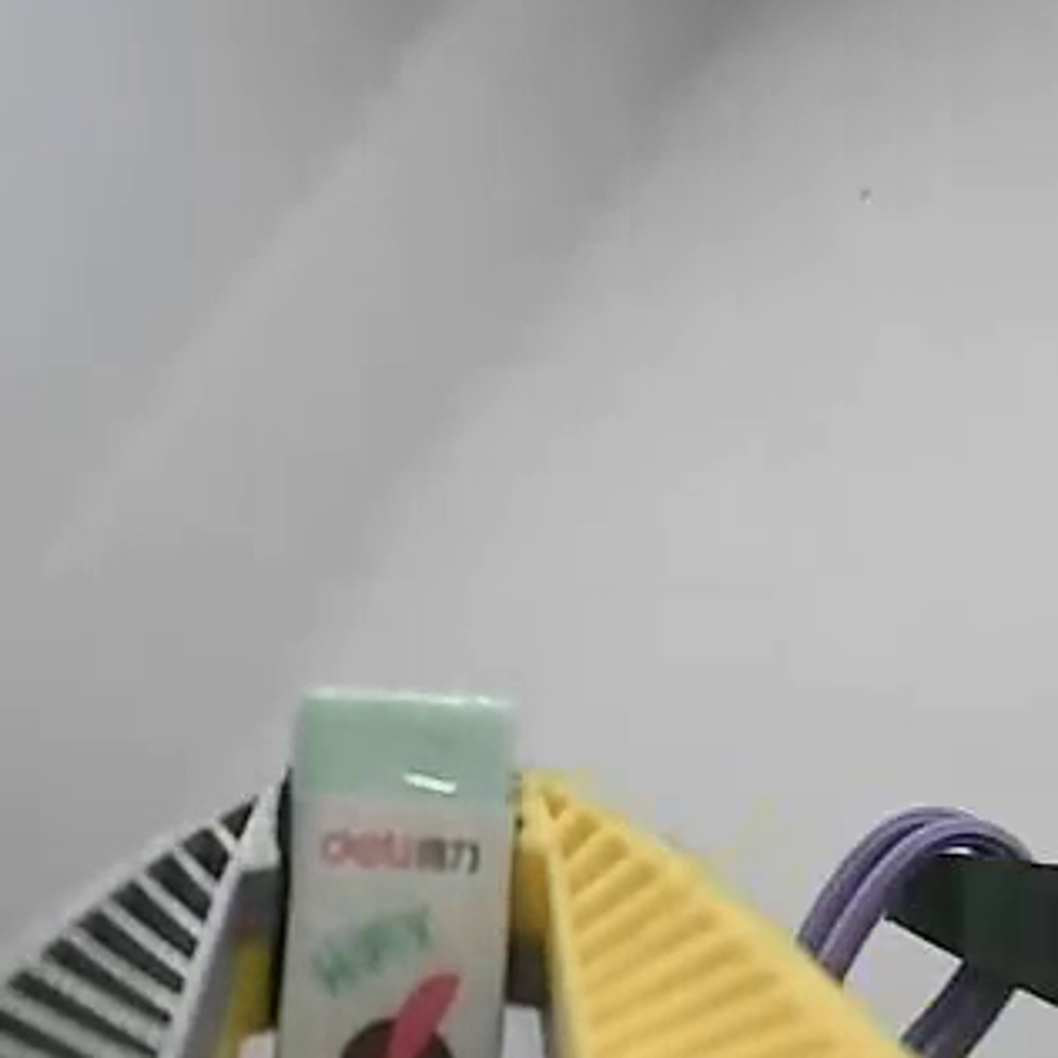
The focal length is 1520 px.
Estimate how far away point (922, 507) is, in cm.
113.3
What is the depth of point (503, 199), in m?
1.963
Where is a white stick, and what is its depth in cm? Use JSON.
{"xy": [396, 905], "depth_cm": 13.7}
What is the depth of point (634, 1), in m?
2.072
